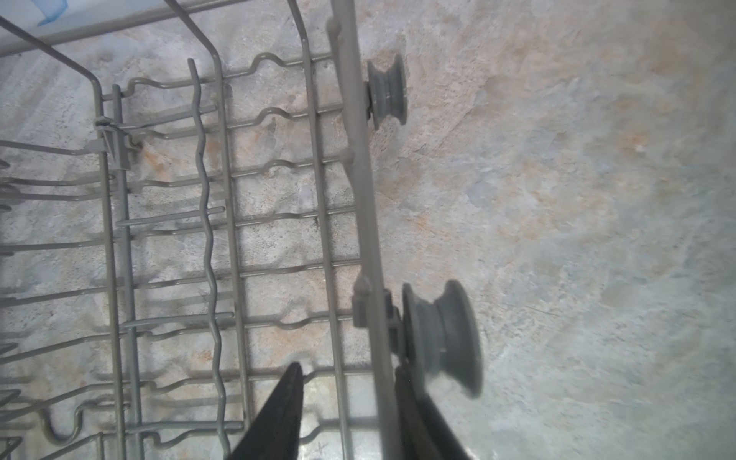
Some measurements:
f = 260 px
Depth reading at the point at (196, 184)?
Answer: 0.17 m, roughly.
How far off is the point at (497, 189) from whoever took this picture?
Answer: About 0.14 m from the camera.
How far from the camera would you say the point at (304, 256) is?
Answer: Around 0.15 m.
